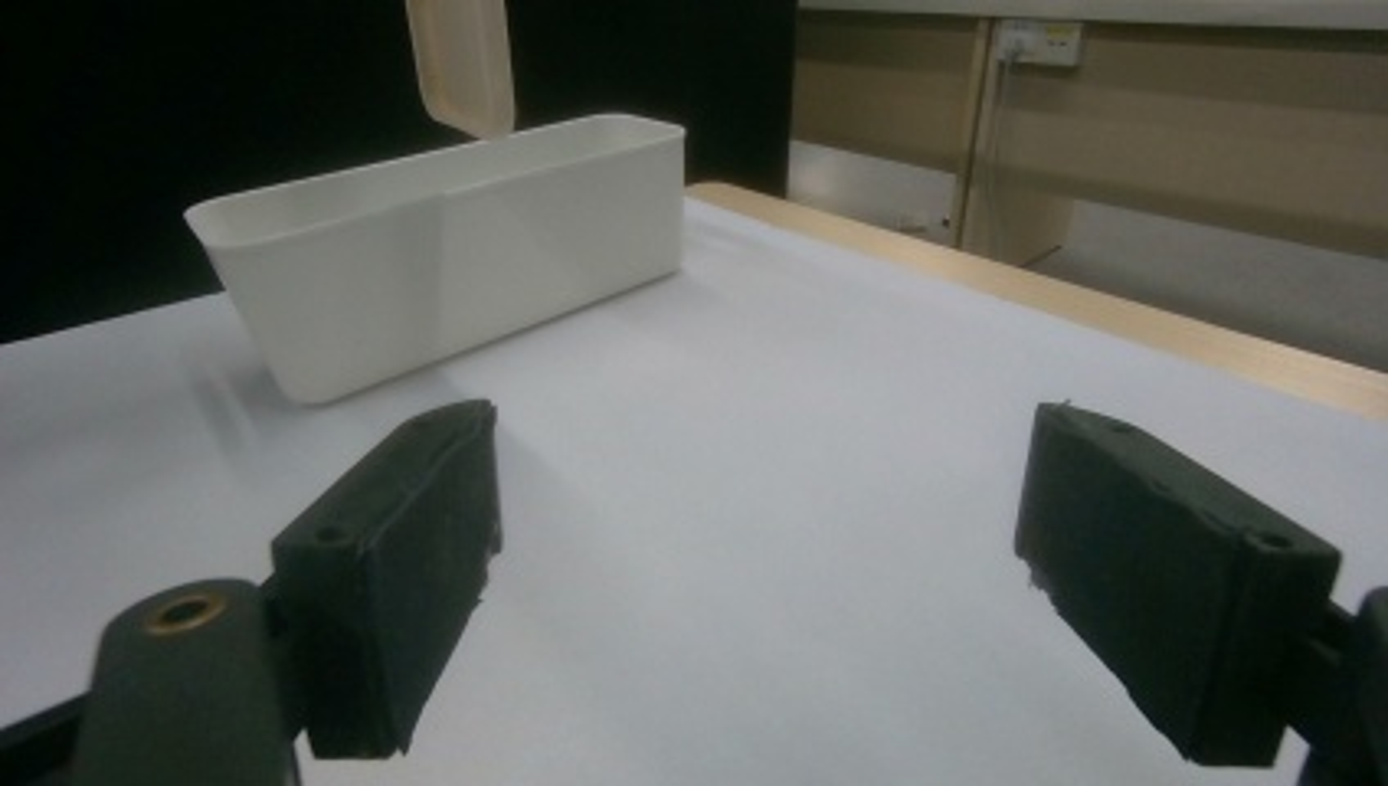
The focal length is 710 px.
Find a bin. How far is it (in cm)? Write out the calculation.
Position in the image: (443, 247)
Edges: (238, 307), (682, 209)
Span in the image = √((682 - 238)² + (307 - 209)²) = 455 px
True span ≈ 26.2 cm
Depth = focal length × true span / span in the image = 710 × 26.2 / 455 = 40.9 cm
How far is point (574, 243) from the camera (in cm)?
43.4
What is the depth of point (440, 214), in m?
0.37
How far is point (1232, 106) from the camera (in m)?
1.29
